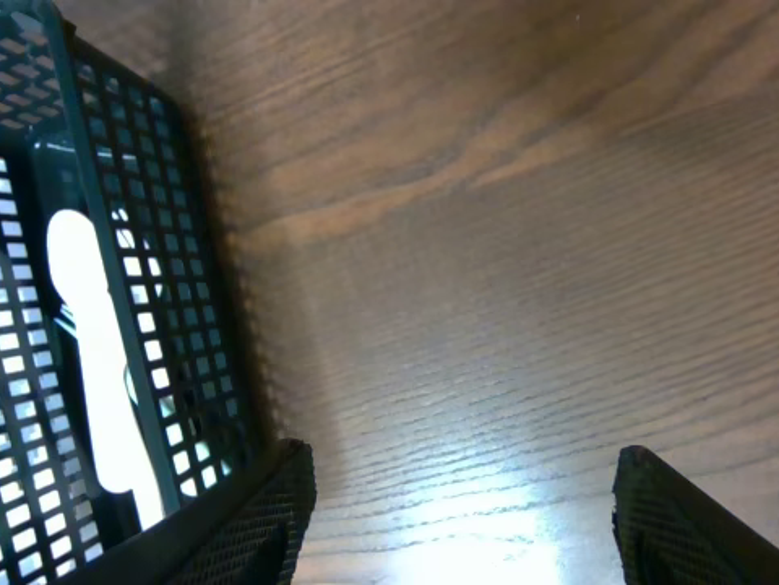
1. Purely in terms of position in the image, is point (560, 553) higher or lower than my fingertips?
Lower
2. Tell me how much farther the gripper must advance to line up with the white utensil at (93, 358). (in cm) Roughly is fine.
17 cm
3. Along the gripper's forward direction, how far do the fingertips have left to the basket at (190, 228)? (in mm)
184 mm
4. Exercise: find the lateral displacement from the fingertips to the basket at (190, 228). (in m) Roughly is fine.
Left 0.14 m
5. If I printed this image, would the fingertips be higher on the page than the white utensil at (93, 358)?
No
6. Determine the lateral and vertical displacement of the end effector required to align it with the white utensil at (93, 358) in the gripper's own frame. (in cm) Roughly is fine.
Left 21 cm and down 8 cm
